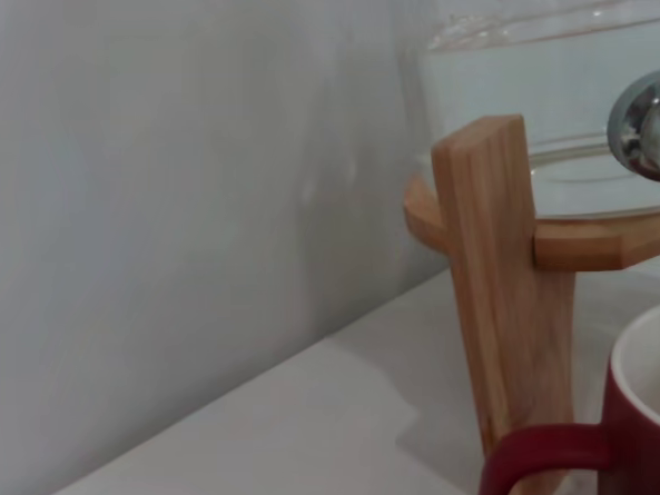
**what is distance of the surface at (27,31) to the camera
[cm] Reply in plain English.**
The surface at (27,31) sits 29.8 cm from the camera.

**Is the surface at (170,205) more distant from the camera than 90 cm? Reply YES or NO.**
NO

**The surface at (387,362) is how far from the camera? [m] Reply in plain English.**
Seen from the camera, the surface at (387,362) lies at a depth of 0.401 m.

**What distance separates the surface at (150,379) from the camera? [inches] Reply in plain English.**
The z-distance from the camera to the surface at (150,379) is 15.1 in.

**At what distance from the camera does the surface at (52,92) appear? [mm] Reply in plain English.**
The surface at (52,92) has a depth from the camera of 312 mm.

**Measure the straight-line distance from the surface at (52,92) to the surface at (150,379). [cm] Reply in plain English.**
distance from the surface at (52,92) to the surface at (150,379) is roughly 16.5 cm

